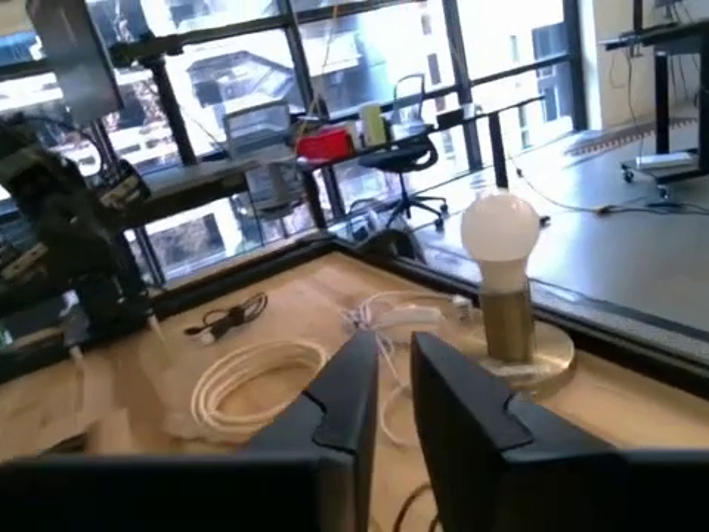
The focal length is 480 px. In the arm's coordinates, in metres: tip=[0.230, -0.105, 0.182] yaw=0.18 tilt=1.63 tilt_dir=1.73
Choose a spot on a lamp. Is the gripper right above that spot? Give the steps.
Lamp: pixel (499, 238)
Where the gripper would land: below the picture
Error right in the picture ≈ 0.085 m
Error up in the picture ≈ 0.239 m
Picture right, in the arm's axes = (cos(yaw), sin(yaw)) = (cos(0.18), sin(0.18)) = (0.984, 0.179)
Picture up, in the arm's axes = (-sin(yaw), cos(yaw)) = (-0.179, 0.984)
Move = error right × picture right + error up × picture up = 0.085 × (0.984, 0.179) + 0.239 × (-0.179, 0.984) = (0.041, 0.250) m
New position = tip + move = (0.230, -0.105) + (0.041, 0.250) = (0.271, 0.145) m
Length of the move = √(0.041² + 0.250²) = 0.253 m
Lined up (within 0.02 m)? 0.253 ≥ 0.02, so no
